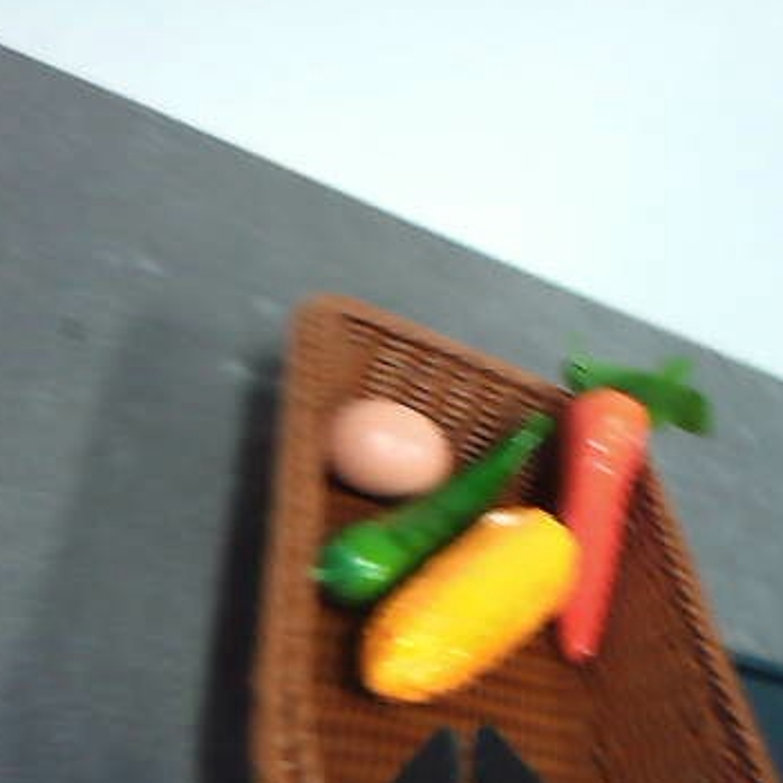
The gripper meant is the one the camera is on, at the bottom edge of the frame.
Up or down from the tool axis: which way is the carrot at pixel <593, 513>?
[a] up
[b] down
[b] down
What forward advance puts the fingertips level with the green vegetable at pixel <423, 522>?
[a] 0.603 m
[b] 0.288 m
[b] 0.288 m
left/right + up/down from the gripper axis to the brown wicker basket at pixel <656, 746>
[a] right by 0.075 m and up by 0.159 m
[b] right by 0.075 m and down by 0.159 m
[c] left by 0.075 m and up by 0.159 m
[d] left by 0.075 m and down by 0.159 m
[b] right by 0.075 m and down by 0.159 m
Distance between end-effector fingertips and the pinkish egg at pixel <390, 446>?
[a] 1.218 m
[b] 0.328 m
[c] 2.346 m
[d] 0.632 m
[b] 0.328 m
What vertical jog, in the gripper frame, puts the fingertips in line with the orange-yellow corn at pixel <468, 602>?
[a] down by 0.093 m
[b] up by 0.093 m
[a] down by 0.093 m
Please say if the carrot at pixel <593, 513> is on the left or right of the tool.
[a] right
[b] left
[a] right
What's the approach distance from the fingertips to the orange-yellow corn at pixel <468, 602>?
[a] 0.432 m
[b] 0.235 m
[b] 0.235 m
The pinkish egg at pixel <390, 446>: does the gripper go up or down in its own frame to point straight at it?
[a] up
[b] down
[b] down
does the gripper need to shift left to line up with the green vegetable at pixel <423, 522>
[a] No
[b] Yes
[b] Yes
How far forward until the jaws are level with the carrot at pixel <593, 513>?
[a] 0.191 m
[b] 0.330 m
[b] 0.330 m
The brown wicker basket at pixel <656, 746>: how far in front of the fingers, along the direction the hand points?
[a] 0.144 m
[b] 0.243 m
[b] 0.243 m
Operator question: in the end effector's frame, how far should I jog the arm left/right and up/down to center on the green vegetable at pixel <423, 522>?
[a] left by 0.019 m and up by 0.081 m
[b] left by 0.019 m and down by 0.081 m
[b] left by 0.019 m and down by 0.081 m
